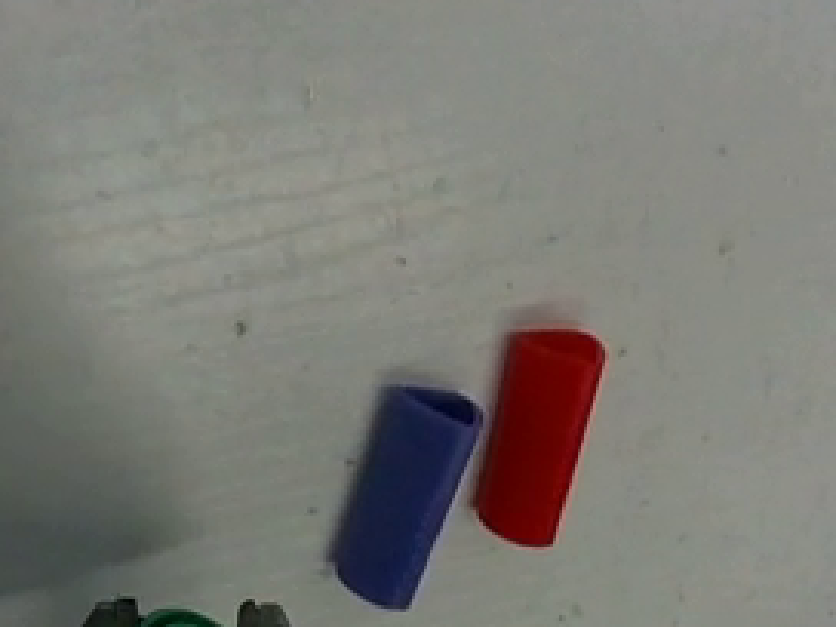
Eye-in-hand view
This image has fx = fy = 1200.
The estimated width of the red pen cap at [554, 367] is 0.013 meters.
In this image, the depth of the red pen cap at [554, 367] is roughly 0.163 meters.
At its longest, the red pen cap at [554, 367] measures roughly 0.031 meters.
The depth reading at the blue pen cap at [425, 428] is 0.159 meters.
